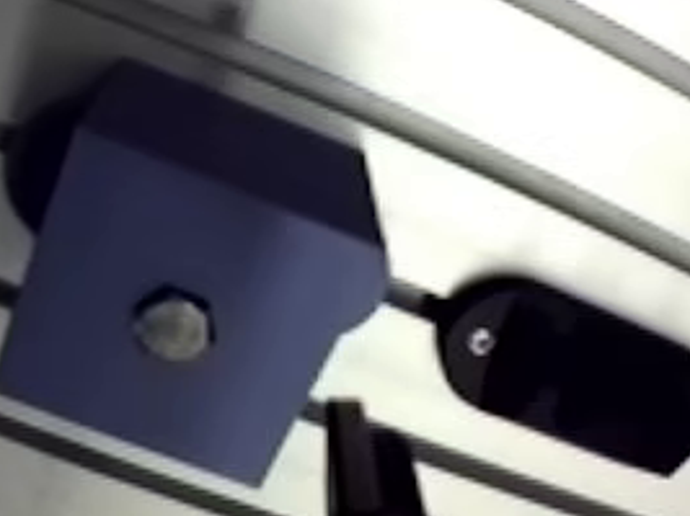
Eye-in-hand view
Prompt: Between the glossy black oblong holder near [554, 365] and the matt blue cube-shaped block, which is further from where the shot was taken?
Response: the glossy black oblong holder

Prompt: Does a 0.047 m opening suffice to grasp the matt blue cube-shaped block across its width?
Response: no

Prompt: I want to know how far the matt blue cube-shaped block near [210, 210] is from the glossy black oblong holder near [554, 365].
Response: 0.13 m

